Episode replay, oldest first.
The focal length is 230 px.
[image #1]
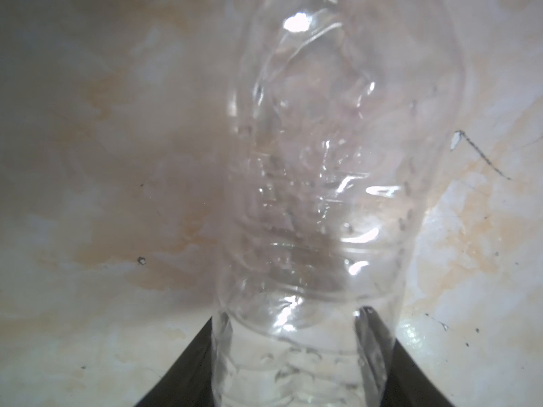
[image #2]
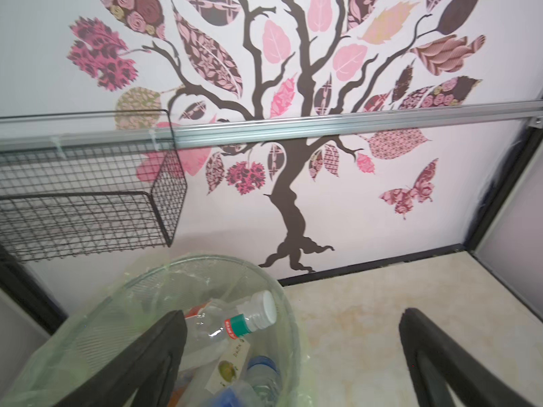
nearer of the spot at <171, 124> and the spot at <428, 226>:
The spot at <171, 124>
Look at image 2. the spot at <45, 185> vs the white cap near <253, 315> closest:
The white cap near <253, 315>
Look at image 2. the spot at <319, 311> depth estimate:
57.7cm
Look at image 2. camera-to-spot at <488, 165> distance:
59.4cm
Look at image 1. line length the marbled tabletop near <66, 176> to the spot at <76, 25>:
5.1cm
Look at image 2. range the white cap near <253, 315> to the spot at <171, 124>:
29.7cm
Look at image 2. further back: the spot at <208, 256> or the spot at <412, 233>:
The spot at <412, 233>
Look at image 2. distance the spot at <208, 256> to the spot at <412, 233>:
63.9cm
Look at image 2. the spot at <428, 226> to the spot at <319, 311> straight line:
43.5cm
